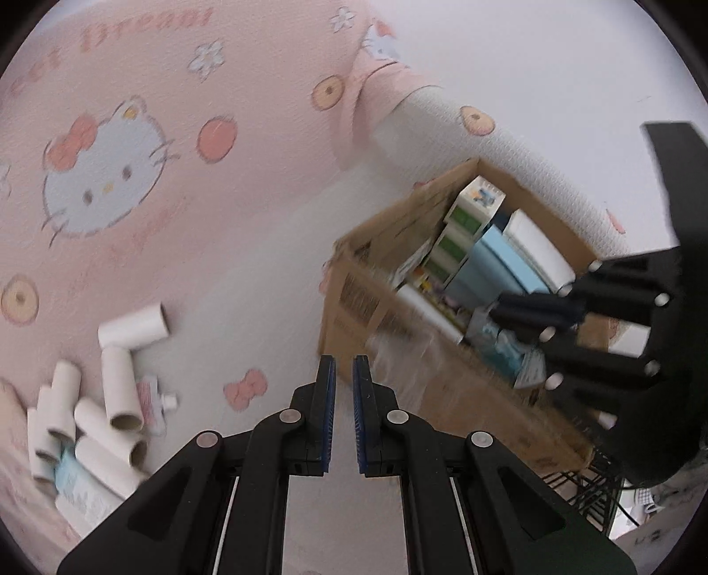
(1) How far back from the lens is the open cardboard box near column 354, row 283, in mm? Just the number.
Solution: 179
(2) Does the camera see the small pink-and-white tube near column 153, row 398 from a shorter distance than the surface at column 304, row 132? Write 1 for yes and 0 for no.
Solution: 1
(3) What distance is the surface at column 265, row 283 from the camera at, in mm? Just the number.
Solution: 370
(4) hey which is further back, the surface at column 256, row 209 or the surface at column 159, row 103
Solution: surface at column 256, row 209
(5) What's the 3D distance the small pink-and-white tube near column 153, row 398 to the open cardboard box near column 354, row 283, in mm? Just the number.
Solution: 280
